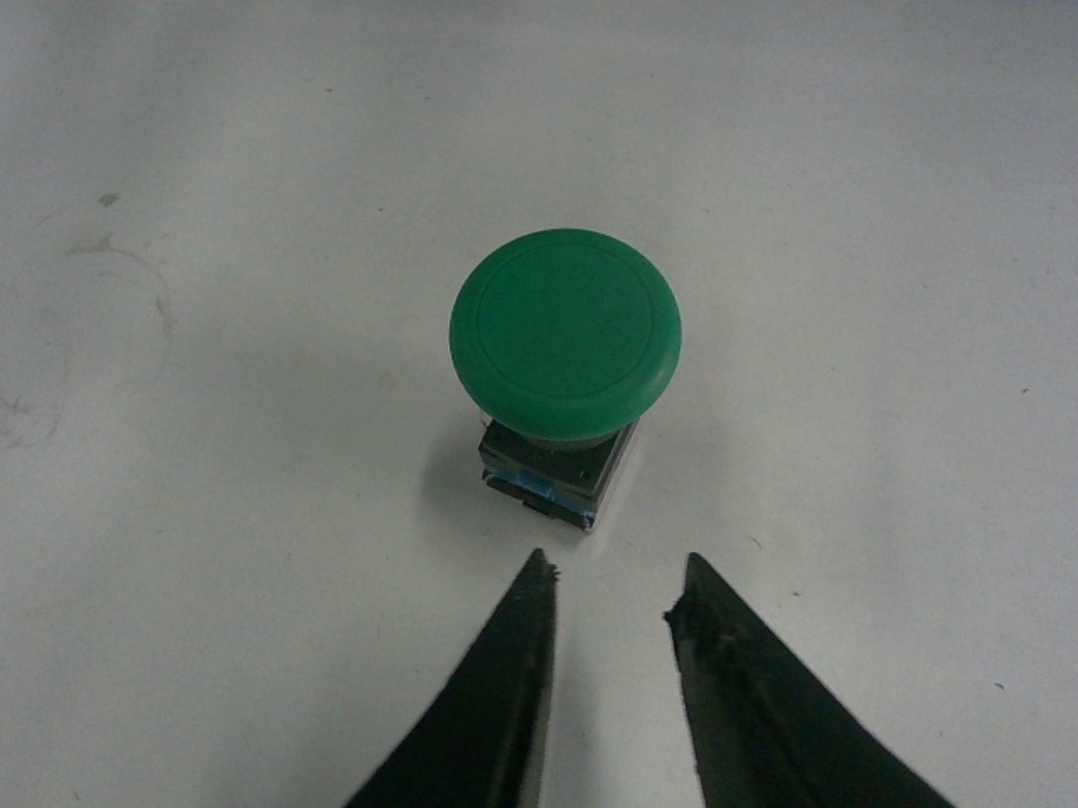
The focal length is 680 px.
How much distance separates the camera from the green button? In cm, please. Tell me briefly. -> Roughly 11.0 cm.
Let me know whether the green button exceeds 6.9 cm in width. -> no
